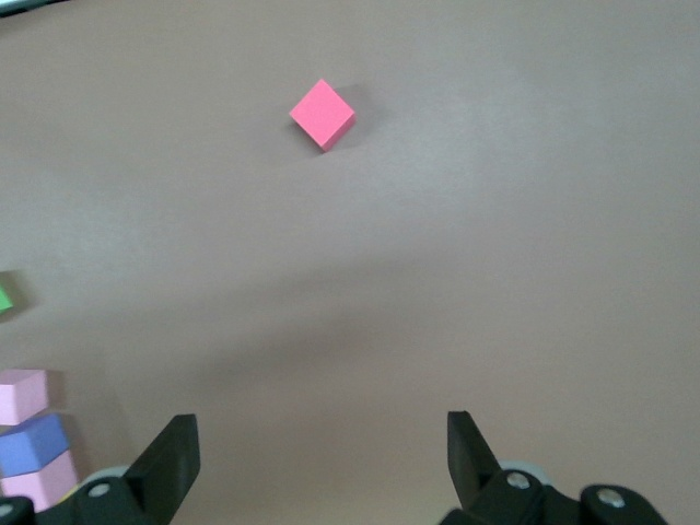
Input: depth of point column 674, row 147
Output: 22.0in.
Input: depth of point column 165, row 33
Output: 23.0in.
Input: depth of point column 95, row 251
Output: 25.2in.
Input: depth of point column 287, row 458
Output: 26.3in.
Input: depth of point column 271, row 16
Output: 22.5in.
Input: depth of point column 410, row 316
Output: 24.5in.
